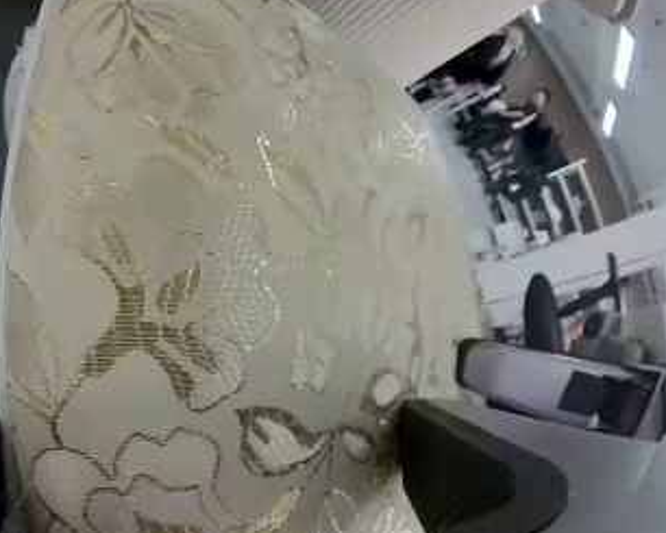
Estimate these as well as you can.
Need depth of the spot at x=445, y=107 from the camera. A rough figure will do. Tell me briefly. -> 4996 millimeters from the camera.
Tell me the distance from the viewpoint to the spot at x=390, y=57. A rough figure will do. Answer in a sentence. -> That's 449 millimeters.
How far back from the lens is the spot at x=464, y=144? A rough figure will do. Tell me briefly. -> About 5586 millimeters from the camera.
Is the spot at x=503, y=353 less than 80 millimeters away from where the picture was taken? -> no
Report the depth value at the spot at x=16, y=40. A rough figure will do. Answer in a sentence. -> It's about 307 millimeters away.
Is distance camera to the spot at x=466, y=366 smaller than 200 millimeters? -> yes
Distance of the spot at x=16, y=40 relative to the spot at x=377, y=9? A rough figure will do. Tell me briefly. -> Straight line: 590 millimeters.
